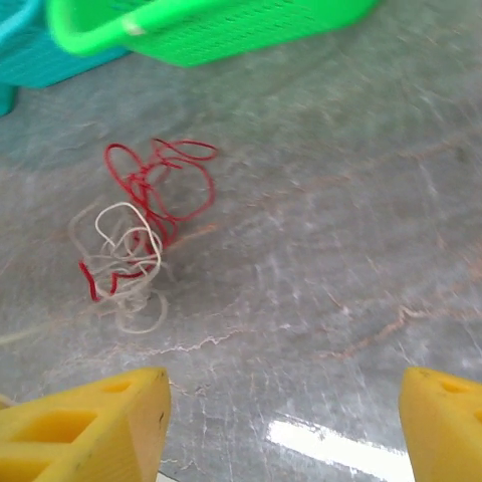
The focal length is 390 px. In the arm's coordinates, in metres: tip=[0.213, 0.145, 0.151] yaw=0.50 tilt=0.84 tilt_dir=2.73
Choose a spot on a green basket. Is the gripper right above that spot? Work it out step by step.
Green basket: at (180, 32)
Going straight down, the gripper lands at: (431, 343)
Gap right in the picture ≈ -0.127 m
Gap up in the picture ≈ 0.195 m
Picture right, in the arm's axes = (cos(yaw), sin(yaw)) = (cos(0.50), sin(0.50)) = (0.878, 0.479)
Picture up, in the arm's axes = (-sin(yaw), cos(yaw)) = (-0.479, 0.878)
Move = gap right × picture right + gap up × picture up = -0.127 × (0.878, 0.479) + 0.195 × (-0.479, 0.878) = (-0.205, 0.110) m
Target = tip + move = (0.213, 0.145) + (-0.205, 0.110) = (0.008, 0.255) m
Length of the move = √((-0.205)² + 0.110²) = 0.233 m
Lined up (within 0.02 m)? 0.233 ≥ 0.02, so no
